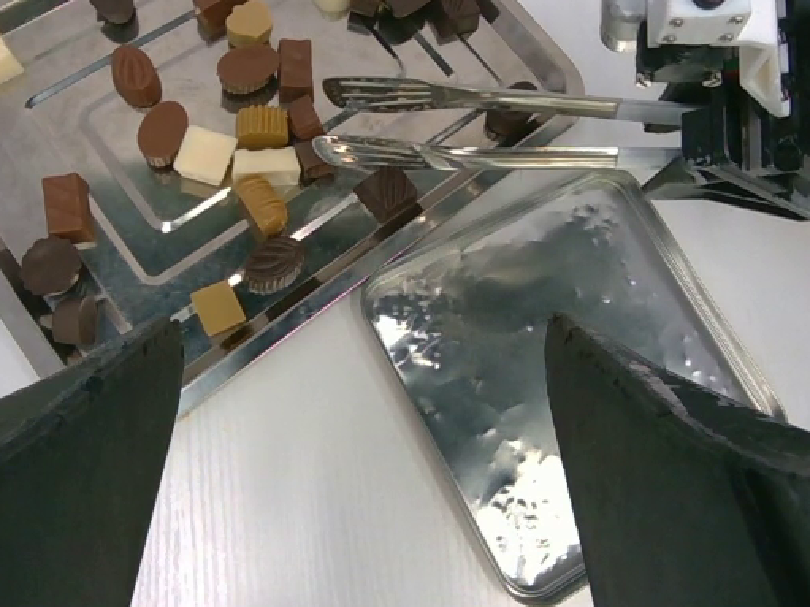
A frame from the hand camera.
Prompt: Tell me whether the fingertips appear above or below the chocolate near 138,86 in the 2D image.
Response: below

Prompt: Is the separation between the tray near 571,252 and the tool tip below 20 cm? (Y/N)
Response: N

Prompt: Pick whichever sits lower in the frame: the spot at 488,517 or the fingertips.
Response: the spot at 488,517

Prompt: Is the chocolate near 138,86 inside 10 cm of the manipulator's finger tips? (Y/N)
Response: N

